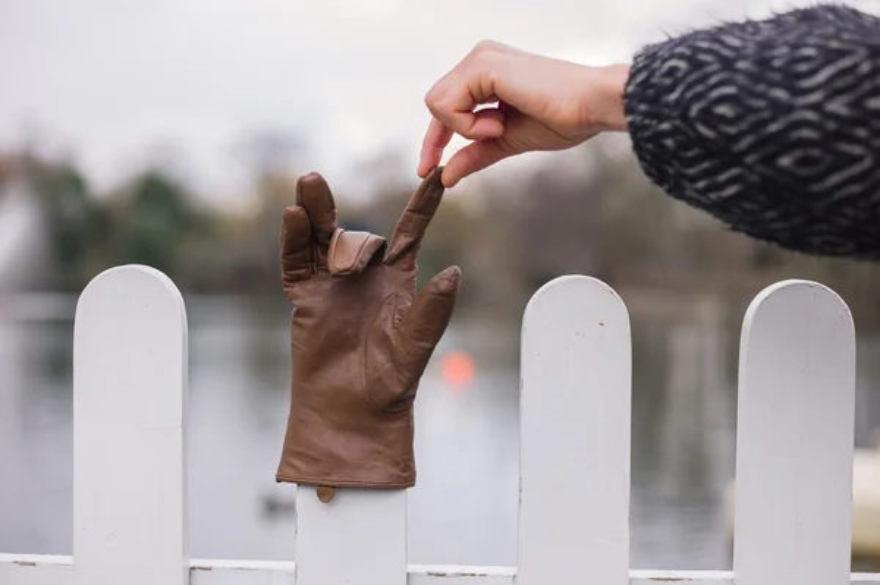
Before I do anything, I need to know how wide the brown leather glove at (358, 342) is.
~10.5 cm
Okay, and how long is the brown leather glove at (358, 342)?
~22.0 cm
So how far away from us is the brown leather glove at (358, 342) in this picture?
~119.4 cm
